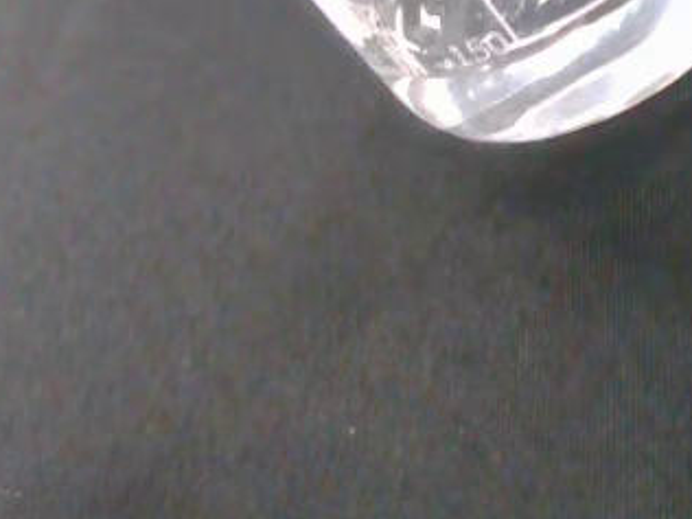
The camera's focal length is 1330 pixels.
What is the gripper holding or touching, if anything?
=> The gripper isn't visible in the photo, so it's not possible to tell.
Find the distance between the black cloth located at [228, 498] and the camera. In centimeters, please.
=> 18.2cm
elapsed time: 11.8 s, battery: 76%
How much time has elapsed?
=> 11.8 s
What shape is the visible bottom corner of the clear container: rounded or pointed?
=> Rounded
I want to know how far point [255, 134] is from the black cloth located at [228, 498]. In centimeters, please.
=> 7.5cm
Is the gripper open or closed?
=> Can't tell, no gripper visible
